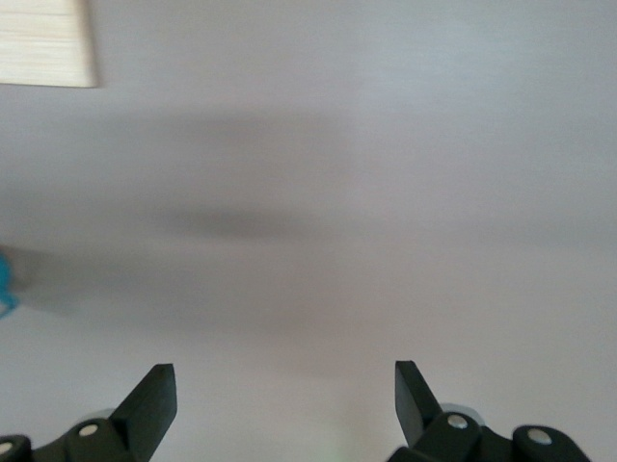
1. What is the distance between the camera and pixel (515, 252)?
around 43.8 cm
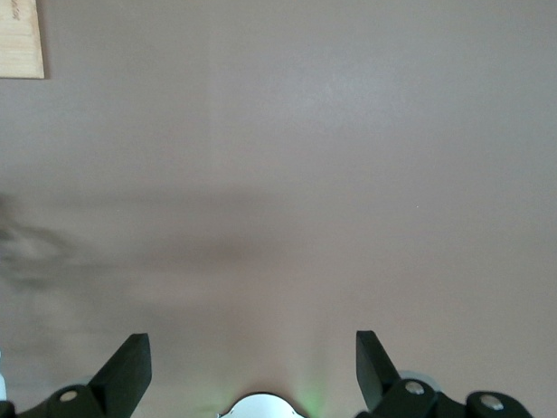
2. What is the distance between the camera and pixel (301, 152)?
around 61.2 cm
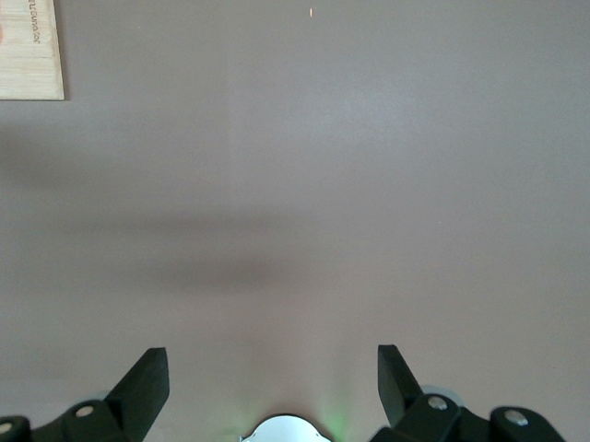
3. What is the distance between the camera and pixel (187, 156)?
around 61.7 cm
